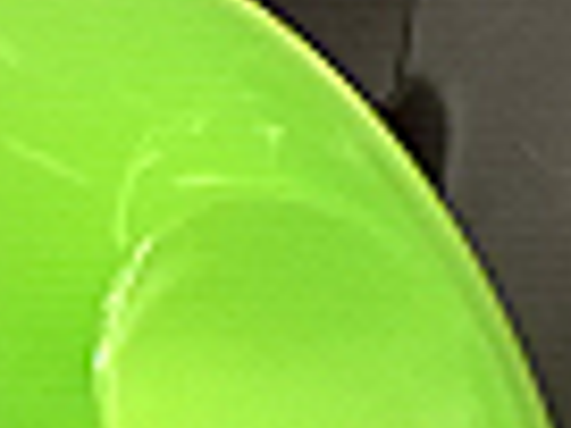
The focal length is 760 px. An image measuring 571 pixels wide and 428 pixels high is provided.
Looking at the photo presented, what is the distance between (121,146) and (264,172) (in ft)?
0.103

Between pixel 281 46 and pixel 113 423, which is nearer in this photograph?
pixel 281 46

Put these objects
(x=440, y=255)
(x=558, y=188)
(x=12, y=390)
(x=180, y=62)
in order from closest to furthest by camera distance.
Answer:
(x=440, y=255) → (x=180, y=62) → (x=12, y=390) → (x=558, y=188)

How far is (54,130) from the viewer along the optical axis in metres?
0.167

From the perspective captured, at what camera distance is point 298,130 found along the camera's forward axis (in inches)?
5.24

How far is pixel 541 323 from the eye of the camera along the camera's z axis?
0.379 meters

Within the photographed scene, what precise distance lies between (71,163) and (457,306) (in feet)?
0.307

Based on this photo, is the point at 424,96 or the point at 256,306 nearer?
the point at 256,306

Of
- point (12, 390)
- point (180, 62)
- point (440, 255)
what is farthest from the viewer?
point (12, 390)

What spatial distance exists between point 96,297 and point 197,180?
4.2 centimetres

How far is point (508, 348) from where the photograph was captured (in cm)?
10.0

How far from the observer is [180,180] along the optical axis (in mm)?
168

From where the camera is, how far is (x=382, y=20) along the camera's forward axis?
19.94 inches

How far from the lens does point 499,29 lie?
0.435m

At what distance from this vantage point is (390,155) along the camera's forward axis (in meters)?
0.107

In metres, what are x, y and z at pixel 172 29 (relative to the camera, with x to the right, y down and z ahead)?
(-0.018, -0.030, 0.132)

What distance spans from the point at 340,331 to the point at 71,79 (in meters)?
0.070

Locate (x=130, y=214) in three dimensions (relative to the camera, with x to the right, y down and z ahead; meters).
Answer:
(-0.033, 0.000, 0.177)

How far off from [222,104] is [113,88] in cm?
2.4

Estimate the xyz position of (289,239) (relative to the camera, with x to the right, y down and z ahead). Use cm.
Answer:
(0.1, 0.5, 15.9)

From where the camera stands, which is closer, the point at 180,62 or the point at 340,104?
the point at 340,104

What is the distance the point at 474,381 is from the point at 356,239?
36mm

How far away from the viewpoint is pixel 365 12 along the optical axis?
0.514m
